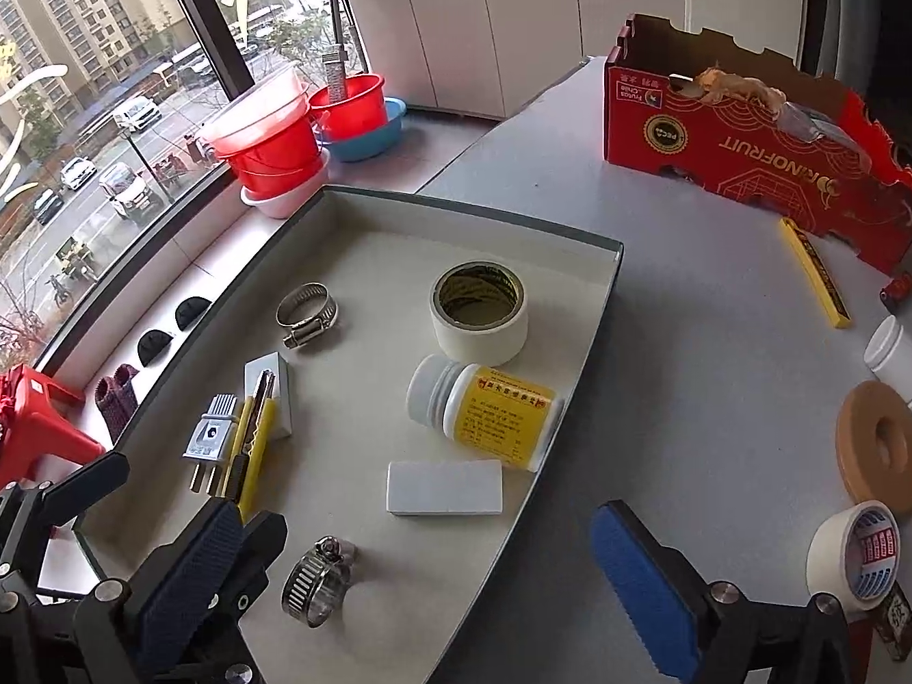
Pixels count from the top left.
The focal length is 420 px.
Can you estimate how wide the metal hose clamp located at column 302, row 330 actually is? Measure in mm. Answer: about 35mm
between the steel hose clamp located at column 317, row 583 and the red box which is further from camera Answer: the red box
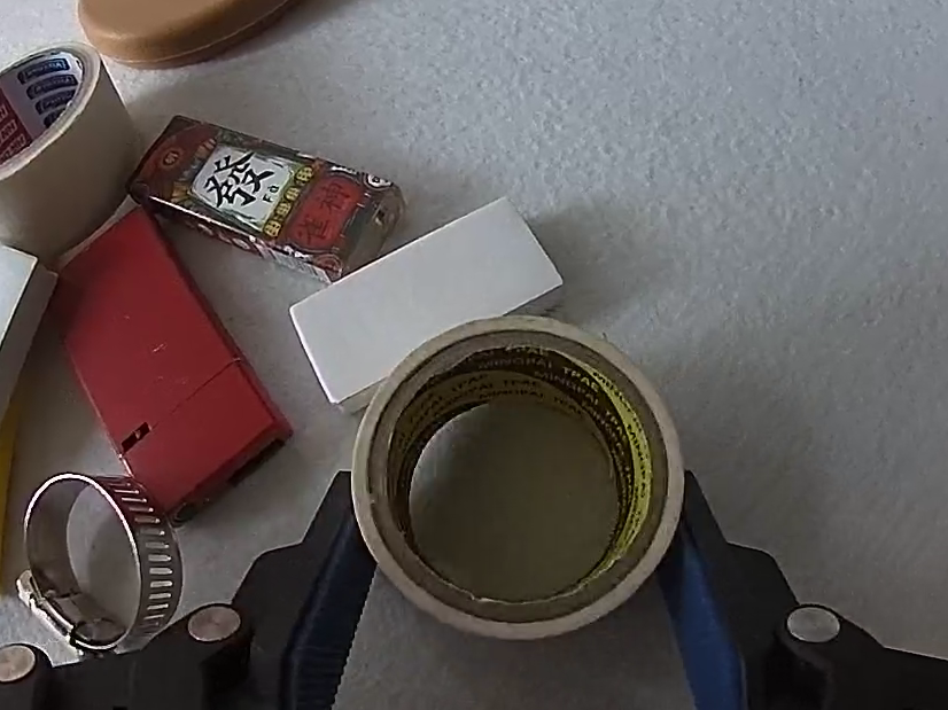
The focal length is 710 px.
Can you estimate how wide the small cream tape roll located at column 536, row 358 actually is? Measure in mm. Answer: about 46mm
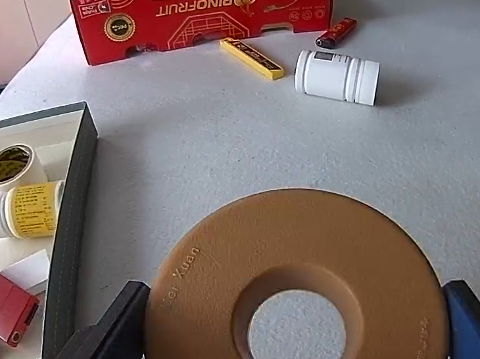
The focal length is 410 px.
Can you estimate how wide the white jar located at column 325, row 73 actually is? Measure in mm. Answer: about 38mm
